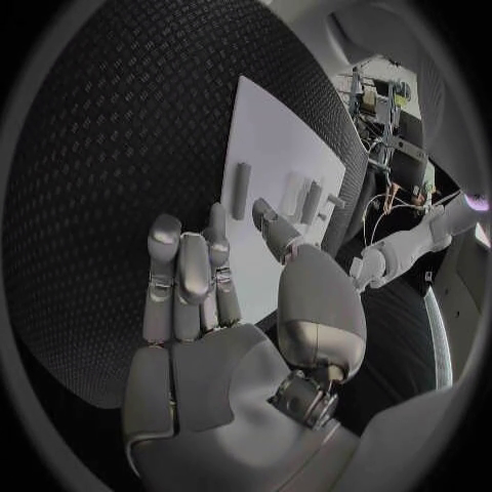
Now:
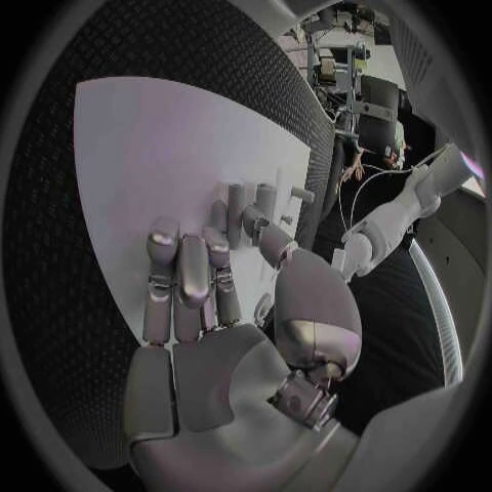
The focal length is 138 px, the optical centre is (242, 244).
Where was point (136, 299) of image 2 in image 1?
[231, 221]
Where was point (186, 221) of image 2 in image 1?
[272, 185]
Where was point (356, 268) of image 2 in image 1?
[370, 278]
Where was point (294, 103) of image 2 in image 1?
[339, 131]
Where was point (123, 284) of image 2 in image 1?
[229, 205]
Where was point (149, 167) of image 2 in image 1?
[264, 144]
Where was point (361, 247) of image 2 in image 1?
[376, 261]
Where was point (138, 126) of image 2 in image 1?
[265, 119]
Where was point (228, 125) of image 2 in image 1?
[301, 138]
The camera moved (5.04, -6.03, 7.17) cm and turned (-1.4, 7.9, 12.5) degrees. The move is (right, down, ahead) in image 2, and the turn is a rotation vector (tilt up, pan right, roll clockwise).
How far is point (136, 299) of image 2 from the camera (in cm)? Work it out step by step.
Match in image 1: (231, 221)
Lens distortion: too large to triangulate
Depth ≈ 9.7 cm
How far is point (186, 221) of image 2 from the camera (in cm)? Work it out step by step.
Match in image 1: (272, 185)
Lens distortion: too large to triangulate
Depth ≈ 11.5 cm
